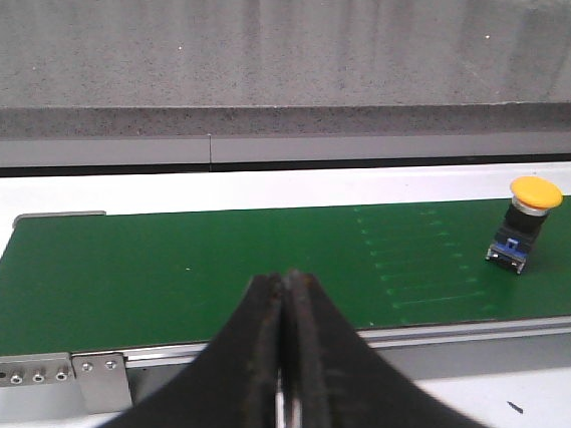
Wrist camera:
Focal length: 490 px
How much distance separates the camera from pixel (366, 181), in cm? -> 63.4 centimeters
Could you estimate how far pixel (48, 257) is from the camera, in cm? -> 40.9 centimeters
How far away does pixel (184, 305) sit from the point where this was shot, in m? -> 0.376 meters
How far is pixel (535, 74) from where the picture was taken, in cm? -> 69.1 centimeters
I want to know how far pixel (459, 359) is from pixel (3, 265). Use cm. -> 38.8 centimeters
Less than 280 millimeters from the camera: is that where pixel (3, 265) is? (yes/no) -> no
